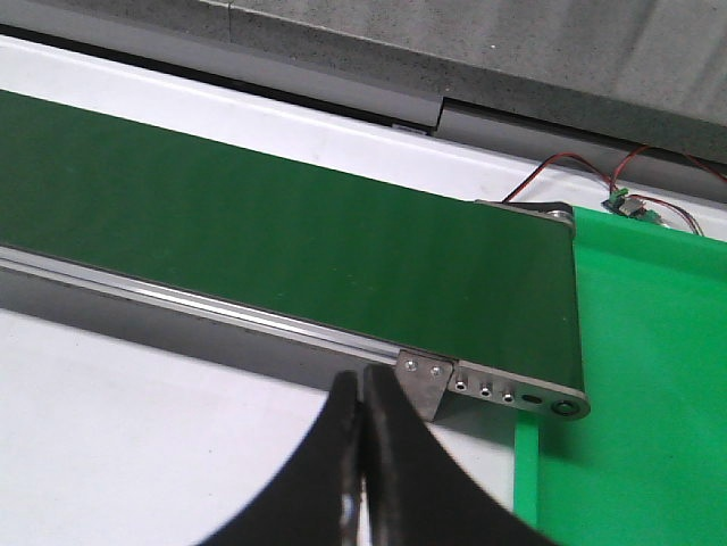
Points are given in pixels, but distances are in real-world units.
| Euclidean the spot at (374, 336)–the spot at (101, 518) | 18.1 cm |
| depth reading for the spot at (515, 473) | 32.6 cm |
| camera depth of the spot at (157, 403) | 36.1 cm |
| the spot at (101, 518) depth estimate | 31.2 cm |
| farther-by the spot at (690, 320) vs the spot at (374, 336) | 12.7 cm |
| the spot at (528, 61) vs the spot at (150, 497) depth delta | 22.5 cm |
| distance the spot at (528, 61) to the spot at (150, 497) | 48.8 cm |
